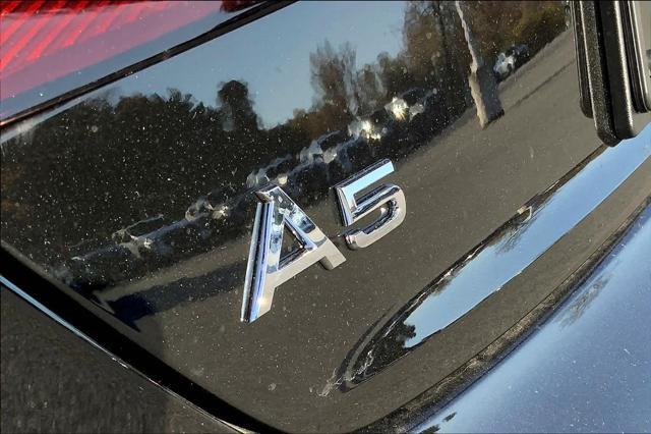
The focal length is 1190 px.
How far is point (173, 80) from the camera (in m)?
0.467
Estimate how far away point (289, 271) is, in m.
0.494
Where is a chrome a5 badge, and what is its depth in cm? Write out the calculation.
Pixel: (312, 235)
Endpoints: (245, 280), (392, 184)
Apparent span = sqrt((392 - 245)**2 + (280 - 184)**2) = 176 px
Actual span ~ 7.3 cm
Depth = focal length * actual span / apparent span = 1190 * 7.3 / 176 = 49.4 cm
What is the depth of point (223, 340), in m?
0.494
